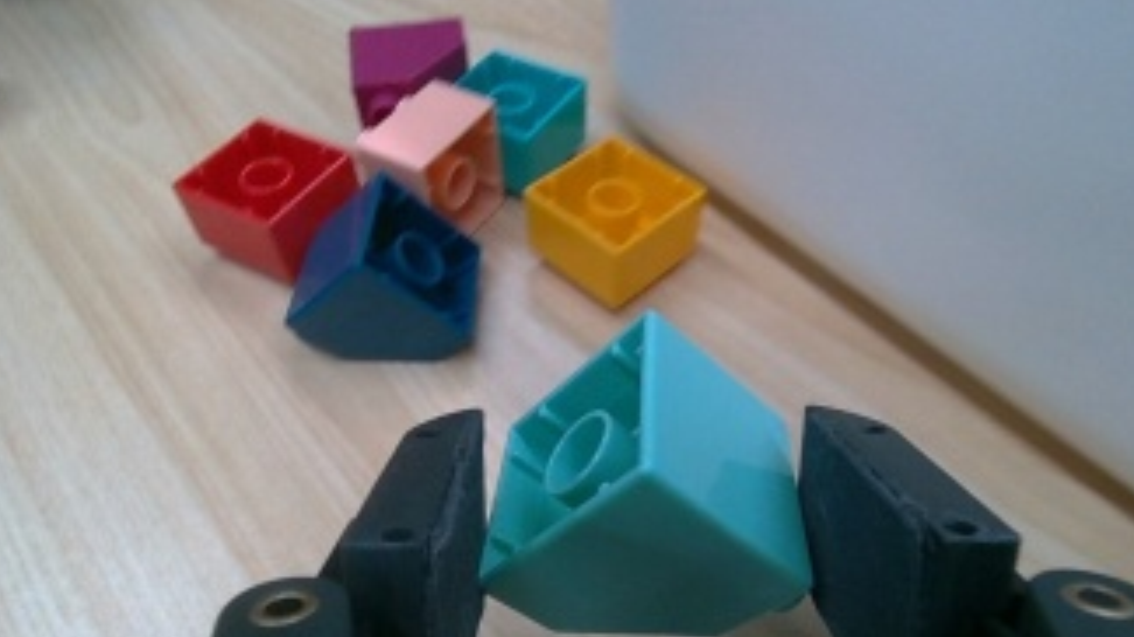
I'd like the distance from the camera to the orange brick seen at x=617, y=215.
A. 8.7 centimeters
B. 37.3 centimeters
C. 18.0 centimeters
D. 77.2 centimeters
C. 18.0 centimeters
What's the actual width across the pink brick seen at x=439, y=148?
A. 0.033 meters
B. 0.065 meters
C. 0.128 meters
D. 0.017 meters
A. 0.033 meters
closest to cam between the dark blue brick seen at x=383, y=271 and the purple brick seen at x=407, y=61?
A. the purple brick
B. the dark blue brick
B. the dark blue brick
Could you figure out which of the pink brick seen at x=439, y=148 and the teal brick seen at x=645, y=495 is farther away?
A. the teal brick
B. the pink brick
B. the pink brick
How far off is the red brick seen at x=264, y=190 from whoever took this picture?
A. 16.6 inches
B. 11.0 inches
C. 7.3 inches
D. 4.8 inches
C. 7.3 inches
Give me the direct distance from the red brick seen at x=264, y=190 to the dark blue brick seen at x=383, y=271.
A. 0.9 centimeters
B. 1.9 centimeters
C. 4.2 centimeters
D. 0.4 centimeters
C. 4.2 centimeters
